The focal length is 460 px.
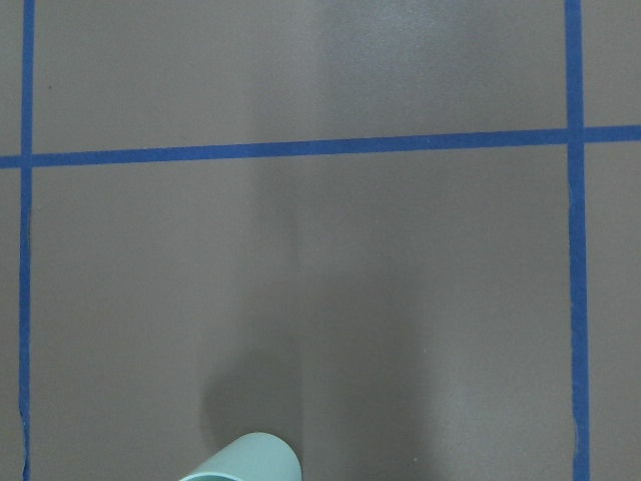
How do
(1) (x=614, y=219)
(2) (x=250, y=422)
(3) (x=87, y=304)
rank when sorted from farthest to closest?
(3) (x=87, y=304)
(2) (x=250, y=422)
(1) (x=614, y=219)

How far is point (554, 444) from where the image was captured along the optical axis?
0.977ft

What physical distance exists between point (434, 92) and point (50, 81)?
0.973 feet

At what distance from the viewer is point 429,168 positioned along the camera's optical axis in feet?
1.034

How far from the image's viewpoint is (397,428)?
0.315m

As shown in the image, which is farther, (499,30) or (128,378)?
(128,378)

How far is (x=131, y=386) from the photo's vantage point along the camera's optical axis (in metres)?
0.348

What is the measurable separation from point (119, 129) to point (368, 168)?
0.193 metres

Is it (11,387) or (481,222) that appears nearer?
(481,222)

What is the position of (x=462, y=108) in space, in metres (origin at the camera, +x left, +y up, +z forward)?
(-0.095, 0.088, 0.312)

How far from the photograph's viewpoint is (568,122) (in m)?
0.301

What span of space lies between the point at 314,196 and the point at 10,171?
249 mm

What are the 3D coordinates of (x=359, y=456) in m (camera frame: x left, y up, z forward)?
(-0.026, -0.150, 0.319)

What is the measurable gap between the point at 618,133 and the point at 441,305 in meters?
0.158

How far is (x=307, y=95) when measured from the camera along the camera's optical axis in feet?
1.083

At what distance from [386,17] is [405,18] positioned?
0.013m

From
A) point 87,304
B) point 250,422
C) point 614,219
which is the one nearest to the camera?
point 614,219

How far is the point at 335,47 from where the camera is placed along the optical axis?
12.90 inches

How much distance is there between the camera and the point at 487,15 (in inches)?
12.22

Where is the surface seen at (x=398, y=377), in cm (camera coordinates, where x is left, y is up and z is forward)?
(-5.3, -9.5, 31.5)

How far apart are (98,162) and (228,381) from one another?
0.194m

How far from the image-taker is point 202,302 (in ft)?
1.116

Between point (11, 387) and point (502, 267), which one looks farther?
point (11, 387)
